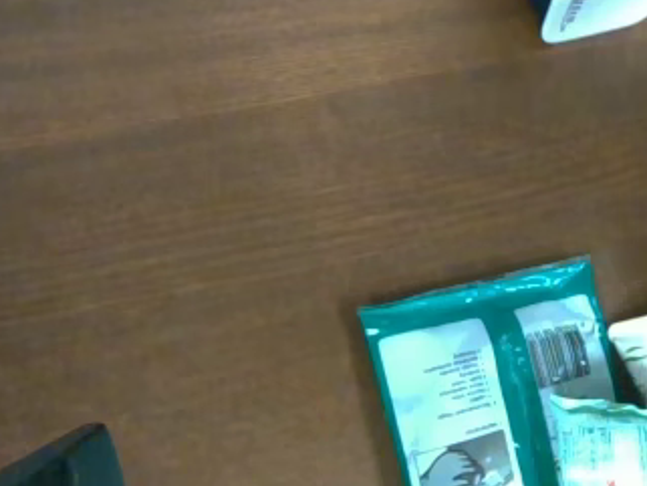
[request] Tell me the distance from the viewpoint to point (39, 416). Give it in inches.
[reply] The depth is 14.5 in.
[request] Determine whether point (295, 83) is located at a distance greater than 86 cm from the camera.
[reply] no
